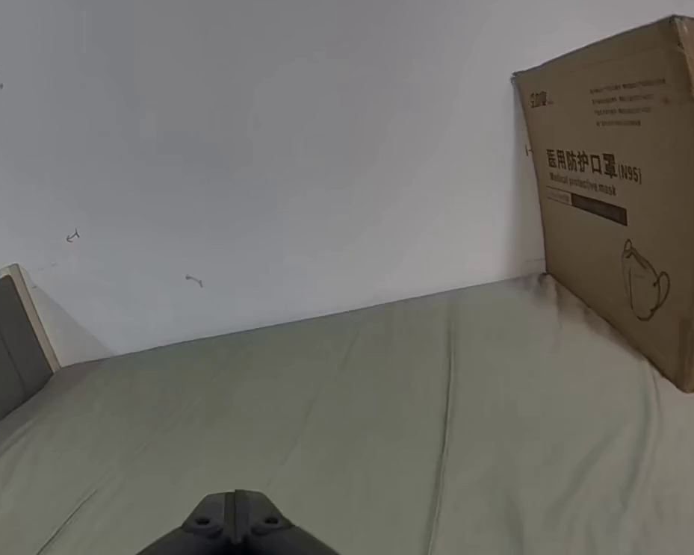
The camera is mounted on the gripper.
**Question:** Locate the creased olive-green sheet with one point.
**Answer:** (406,445)

